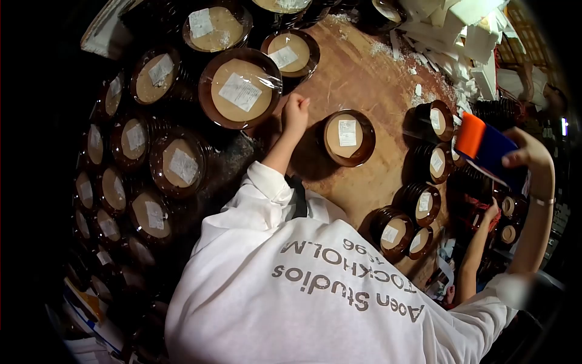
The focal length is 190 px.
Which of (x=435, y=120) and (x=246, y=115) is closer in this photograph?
(x=246, y=115)

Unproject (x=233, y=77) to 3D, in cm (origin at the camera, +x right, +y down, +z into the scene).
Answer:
(-12.1, -19.1, 28.2)

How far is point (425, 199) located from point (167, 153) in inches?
31.00

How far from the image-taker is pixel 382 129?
0.58 m

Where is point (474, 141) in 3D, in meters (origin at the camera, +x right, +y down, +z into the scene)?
(0.229, -0.055, 0.158)

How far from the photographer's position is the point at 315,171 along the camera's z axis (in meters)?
0.58

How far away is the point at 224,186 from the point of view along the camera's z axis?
1.696 feet

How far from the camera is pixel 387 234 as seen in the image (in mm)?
564

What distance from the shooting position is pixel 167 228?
353 mm

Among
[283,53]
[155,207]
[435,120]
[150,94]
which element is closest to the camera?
[150,94]

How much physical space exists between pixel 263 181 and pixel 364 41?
0.61m

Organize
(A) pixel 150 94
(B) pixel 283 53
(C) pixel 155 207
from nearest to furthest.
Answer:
(A) pixel 150 94, (C) pixel 155 207, (B) pixel 283 53

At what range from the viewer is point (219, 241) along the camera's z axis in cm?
19.4

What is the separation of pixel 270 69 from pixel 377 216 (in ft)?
1.80

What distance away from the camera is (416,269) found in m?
0.78

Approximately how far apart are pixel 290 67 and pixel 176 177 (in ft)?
1.22

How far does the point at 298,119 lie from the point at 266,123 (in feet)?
0.55

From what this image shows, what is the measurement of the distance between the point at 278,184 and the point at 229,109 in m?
0.17

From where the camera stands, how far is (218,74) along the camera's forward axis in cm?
26.0

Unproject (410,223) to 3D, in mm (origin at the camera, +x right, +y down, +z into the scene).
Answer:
(375, 136, 545)

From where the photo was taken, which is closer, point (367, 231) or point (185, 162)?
point (185, 162)

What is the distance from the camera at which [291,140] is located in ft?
1.22

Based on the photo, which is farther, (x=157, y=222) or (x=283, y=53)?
(x=283, y=53)
